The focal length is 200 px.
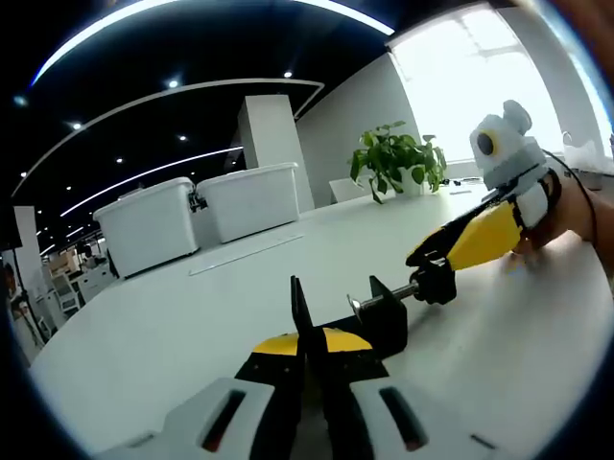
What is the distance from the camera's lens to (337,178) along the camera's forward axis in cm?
374.1

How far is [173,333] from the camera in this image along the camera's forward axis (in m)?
0.16

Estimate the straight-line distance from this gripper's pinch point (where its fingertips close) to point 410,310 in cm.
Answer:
7.9

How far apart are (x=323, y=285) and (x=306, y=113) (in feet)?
15.11

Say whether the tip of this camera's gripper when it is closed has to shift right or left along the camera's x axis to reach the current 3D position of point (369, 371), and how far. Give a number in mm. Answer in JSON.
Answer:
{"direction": "right", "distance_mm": 24}

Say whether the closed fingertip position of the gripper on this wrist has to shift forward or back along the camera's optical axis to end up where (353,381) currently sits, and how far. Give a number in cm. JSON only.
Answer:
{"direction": "back", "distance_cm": 6.6}

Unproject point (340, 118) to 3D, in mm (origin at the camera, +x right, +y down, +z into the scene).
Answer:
(455, -2051, 3165)

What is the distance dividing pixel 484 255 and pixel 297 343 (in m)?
0.11

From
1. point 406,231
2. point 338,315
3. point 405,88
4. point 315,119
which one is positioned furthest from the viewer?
point 315,119

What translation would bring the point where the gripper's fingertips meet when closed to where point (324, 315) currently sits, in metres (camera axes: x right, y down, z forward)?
(0.011, 0.019, 0.040)

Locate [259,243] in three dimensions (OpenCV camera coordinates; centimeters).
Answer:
(-15.4, 2.8, 55.7)

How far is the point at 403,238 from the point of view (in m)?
0.31

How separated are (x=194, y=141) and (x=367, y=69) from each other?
3.91 metres

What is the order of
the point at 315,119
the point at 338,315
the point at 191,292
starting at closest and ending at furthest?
the point at 338,315 → the point at 191,292 → the point at 315,119

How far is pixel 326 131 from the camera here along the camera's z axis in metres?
3.58

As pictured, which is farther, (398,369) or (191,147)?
(191,147)

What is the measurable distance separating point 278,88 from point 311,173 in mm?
2050

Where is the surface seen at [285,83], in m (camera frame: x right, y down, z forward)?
(-0.520, -2.695, 2.885)

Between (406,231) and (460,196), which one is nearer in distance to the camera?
(406,231)

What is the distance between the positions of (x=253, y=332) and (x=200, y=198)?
0.69m

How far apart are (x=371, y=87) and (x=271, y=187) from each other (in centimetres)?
275.5

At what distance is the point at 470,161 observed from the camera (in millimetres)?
1686

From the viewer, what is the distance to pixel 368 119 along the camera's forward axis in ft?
8.71

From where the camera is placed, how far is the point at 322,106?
11.233ft

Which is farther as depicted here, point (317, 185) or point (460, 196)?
point (317, 185)

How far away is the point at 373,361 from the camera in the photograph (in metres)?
0.07

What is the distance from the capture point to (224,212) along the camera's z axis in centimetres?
68.7
